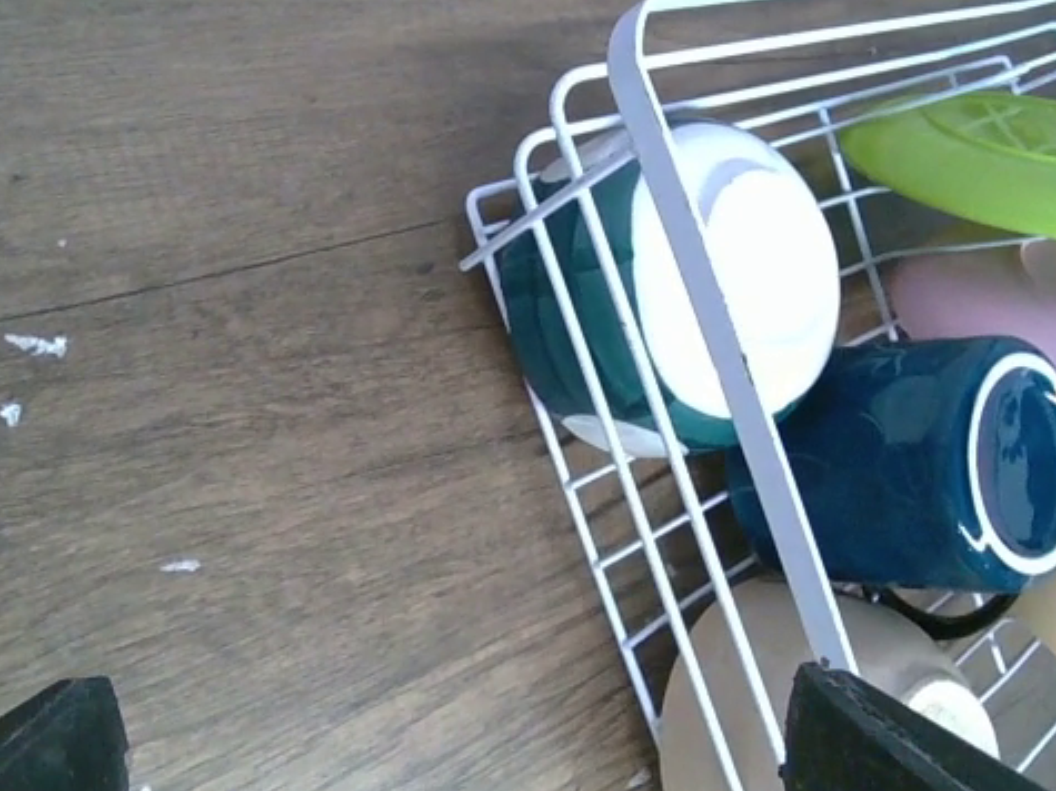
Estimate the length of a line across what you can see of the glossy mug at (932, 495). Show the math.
Physical size ≈ 7.9 cm
Opposite edges: (932, 343), (932, 587)
Size in pixels = 587 − 343 = 244 px
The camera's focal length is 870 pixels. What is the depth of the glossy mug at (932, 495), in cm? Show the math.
Depth = focal length × physical size / size in pixels = 870 × 7.9 / 244 = 28.2 cm
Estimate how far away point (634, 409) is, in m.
0.256
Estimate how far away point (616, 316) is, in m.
0.243
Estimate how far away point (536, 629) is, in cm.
29.7
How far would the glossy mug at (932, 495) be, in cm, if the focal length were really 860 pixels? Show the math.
Depth = focal length × physical size / size in pixels = 860 × 7.9 / 244 = 27.8 cm
